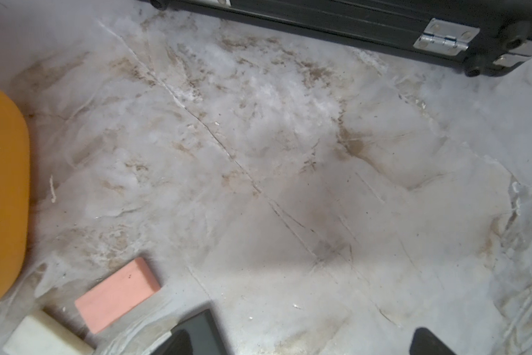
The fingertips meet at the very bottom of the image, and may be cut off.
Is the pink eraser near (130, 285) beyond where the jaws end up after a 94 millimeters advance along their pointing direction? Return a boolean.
False
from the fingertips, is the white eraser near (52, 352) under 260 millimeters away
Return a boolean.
True
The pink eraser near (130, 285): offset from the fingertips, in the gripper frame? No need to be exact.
113 millimeters to the left, 26 millimeters down, 55 millimeters forward.
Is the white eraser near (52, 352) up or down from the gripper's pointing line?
Down.
